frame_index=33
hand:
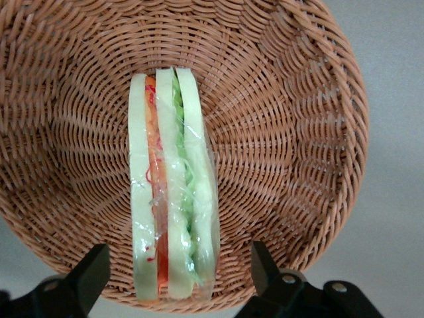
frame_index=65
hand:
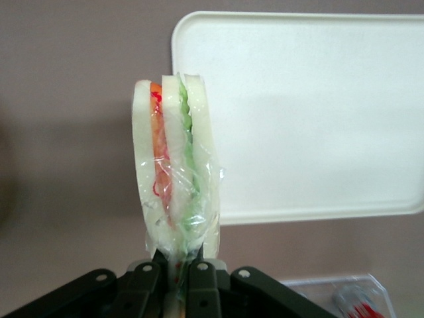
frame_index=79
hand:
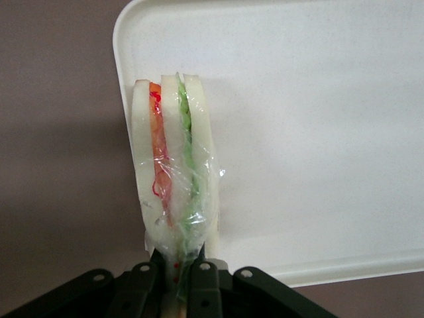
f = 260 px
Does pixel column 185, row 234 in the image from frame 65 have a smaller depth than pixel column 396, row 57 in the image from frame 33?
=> Yes.
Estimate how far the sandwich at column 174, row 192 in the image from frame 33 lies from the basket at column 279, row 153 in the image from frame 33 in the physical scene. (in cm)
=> 11.1
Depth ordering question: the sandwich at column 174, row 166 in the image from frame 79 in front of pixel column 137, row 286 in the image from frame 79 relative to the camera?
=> No.
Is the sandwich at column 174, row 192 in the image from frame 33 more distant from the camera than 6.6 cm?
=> Yes.
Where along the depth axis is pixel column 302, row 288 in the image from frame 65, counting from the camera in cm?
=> 42.0
